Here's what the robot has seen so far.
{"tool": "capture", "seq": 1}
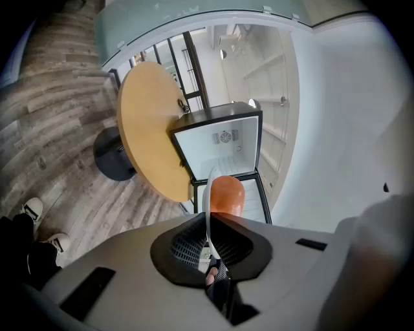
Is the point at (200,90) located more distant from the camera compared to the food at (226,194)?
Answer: yep
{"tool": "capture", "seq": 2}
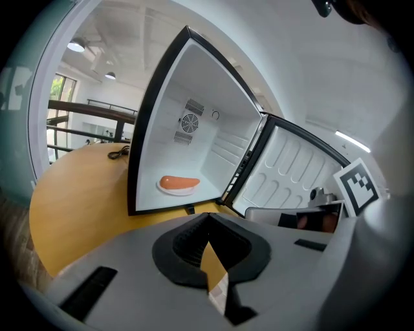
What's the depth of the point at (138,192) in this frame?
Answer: around 201 mm
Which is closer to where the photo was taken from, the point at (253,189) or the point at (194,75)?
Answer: the point at (194,75)
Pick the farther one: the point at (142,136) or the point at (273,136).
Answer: the point at (273,136)
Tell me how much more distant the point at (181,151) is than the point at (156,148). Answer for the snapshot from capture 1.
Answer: around 161 mm
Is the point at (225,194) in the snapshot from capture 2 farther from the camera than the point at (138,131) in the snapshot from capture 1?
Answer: yep
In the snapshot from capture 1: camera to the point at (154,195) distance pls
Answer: around 1237 mm
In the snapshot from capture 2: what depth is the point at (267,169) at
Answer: around 358 mm
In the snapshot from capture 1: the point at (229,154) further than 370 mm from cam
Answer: yep
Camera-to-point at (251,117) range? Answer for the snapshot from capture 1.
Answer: around 404 mm
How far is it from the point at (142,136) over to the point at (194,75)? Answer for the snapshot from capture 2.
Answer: around 228 mm
